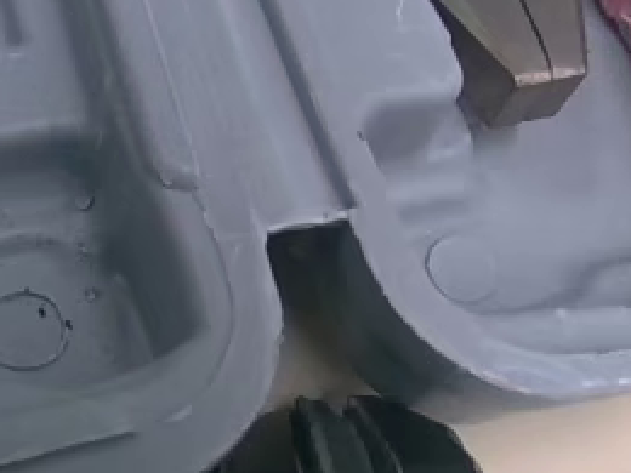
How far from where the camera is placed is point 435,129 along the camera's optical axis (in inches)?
4.12

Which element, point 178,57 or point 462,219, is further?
point 462,219

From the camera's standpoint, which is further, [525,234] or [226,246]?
[525,234]

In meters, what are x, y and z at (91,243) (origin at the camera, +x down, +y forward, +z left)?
(0.001, 0.094, 0.022)

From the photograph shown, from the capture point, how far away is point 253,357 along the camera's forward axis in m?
0.07

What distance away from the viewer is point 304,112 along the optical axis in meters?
0.09

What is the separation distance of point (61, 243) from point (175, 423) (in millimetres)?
30

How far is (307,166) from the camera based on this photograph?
8.8 centimetres

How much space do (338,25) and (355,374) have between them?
0.114 ft

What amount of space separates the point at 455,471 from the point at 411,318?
0.045 ft

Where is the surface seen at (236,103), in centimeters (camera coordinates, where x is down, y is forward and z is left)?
(-1.2, 8.9, 0.7)

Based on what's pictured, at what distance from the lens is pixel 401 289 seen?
0.08 m

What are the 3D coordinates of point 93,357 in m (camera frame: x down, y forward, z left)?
(0.011, 0.088, 0.020)

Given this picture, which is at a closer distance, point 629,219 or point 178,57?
point 178,57

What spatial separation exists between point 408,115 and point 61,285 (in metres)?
0.04

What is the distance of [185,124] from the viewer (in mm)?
86

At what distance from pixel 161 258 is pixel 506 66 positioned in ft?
0.15

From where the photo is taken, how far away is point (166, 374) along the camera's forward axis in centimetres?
7.2

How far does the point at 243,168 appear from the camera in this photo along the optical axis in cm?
8.5

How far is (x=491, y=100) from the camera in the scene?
0.11 meters
